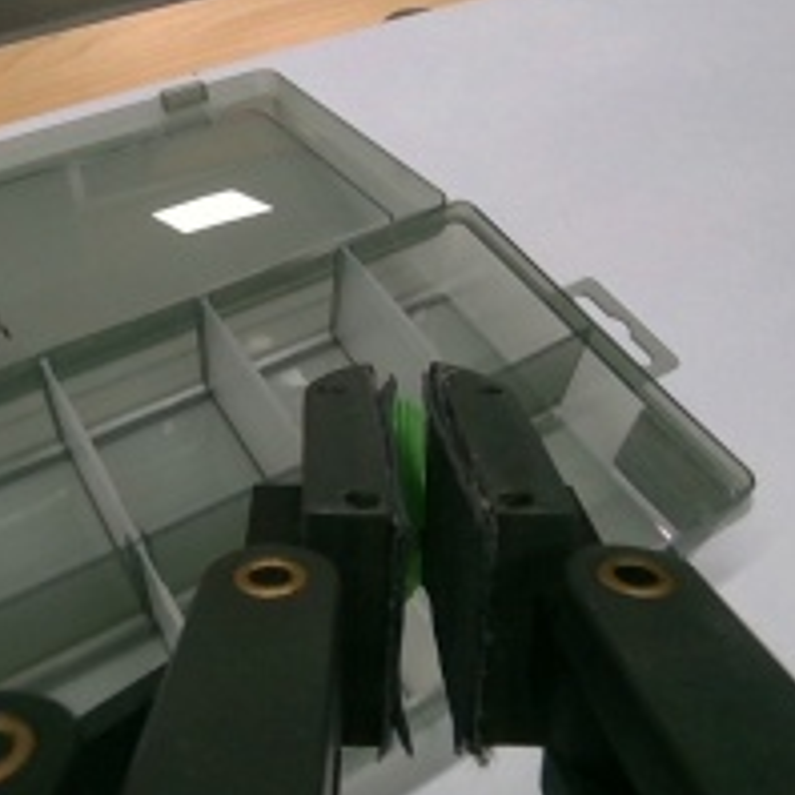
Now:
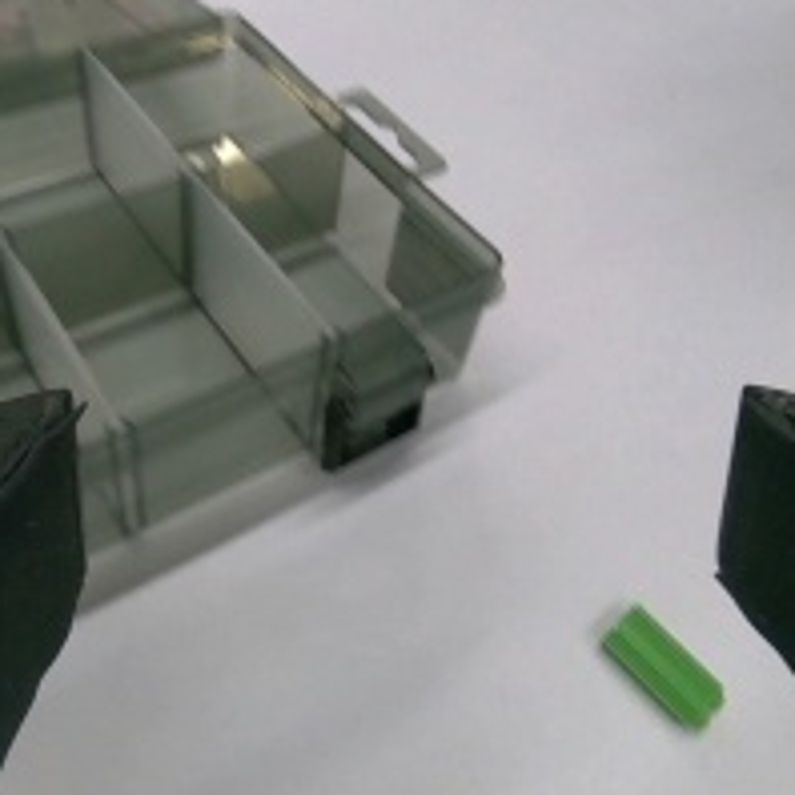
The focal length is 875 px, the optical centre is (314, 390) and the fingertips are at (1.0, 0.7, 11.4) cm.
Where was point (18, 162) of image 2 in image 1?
[272, 335]
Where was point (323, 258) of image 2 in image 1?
[550, 431]
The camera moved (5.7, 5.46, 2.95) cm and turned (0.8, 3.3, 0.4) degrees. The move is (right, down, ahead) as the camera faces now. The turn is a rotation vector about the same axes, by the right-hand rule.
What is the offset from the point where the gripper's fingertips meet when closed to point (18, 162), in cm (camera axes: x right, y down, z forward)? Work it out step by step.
Match in image 1: (272, 335)
Lens distortion: small
Without the rotation = (272, 335) rotated by (-0.8, -3.3, -0.4) degrees = (221, 348)
Shift in x = 221 − 18 = 203 px
Pixels from centre = 221 − 314 = -93 px
Depth = (focal length × move right − pixels from centre × move ahead) ÷ shift = (875 × 5.7 − (-93) × 2.95) ÷ 203 = (4987.5 − (-274.35)) ÷ 203 = 5261.85 ÷ 203 = 25.9 cm
Right of the camera = (x − centre x) × depth ÷ focal length = (18 − 314) × 25.9 ÷ 875 = -8.8 cm
Down from the camera = (y − centre y) × depth ÷ focal length = (162 − 390) × 25.9 ÷ 875 = -6.7 cm
Offset = (right, down, depth) − fingertips = (-8.8, -6.7, 25.9) − (1.0, 0.7, 11.4) = (-9.8, -7.4, 14.5) cm
Between the fingers? no
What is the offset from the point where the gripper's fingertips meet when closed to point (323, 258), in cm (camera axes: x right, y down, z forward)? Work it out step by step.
Match in image 1: (550, 431)
Lens distortion: small
Without the rotation = (550, 431) rotated by (-0.8, -3.3, -0.4) degrees = (497, 441)
Shift in y = 441 − 258 = 183 px
Pixels from centre = 441 − 390 = 51 px
Depth = (focal length × move down − pixels from centre × move ahead) ÷ shift = (875 × 5.46 − 51 × 2.95) ÷ 183 = (4777.5 − 150.45) ÷ 183 = 4627.05 ÷ 183 = 25.3 cm
Right of the camera = (x − centre x) × depth ÷ focal length = (323 − 314) × 25.3 ÷ 875 = 0.3 cm
Down from the camera = (y − centre y) × depth ÷ focal length = (258 − 390) × 25.3 ÷ 875 = -3.8 cm
Offset = (right, down, depth) − fingertips = (0.3, -3.8, 25.3) − (1.0, 0.7, 11.4) = (-0.7, -4.5, 13.9) cm
Between the fingers? no
